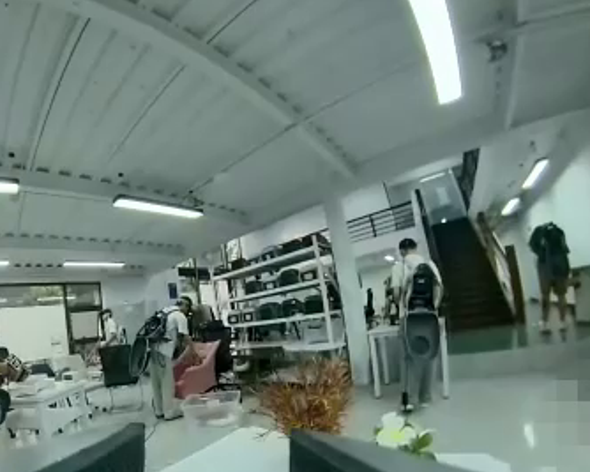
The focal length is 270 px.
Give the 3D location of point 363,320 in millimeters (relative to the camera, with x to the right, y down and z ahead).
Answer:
(886, 1023, 3352)

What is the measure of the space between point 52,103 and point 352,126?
2706 mm

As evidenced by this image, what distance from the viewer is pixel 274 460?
1.641 feet

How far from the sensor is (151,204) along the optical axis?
8.740 feet

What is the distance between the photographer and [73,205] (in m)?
2.704

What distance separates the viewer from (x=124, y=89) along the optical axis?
167.5 centimetres

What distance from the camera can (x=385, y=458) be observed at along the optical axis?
0.192 ft

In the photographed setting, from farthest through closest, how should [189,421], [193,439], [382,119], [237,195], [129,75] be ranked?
[237,195] → [382,119] → [189,421] → [193,439] → [129,75]

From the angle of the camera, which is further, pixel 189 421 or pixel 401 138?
pixel 401 138

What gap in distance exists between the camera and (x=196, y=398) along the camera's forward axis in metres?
2.421

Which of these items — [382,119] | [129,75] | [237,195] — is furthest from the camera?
[237,195]

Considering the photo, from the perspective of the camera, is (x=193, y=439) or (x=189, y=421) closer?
(x=193, y=439)

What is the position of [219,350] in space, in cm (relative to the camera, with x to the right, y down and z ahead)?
(-92.9, 147.7, 315.9)

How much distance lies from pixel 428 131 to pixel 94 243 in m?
5.043

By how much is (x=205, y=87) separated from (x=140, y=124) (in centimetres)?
65.2

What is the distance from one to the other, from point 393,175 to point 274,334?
8.529 ft

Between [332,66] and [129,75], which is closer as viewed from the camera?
[129,75]

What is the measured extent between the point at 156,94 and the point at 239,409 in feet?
9.470

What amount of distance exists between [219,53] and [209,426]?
10.403ft

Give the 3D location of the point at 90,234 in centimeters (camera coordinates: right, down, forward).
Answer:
(-317.1, -18.6, 350.3)

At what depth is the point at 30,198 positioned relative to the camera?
2230mm

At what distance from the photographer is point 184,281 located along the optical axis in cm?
438.2

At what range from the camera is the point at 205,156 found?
2.774 metres
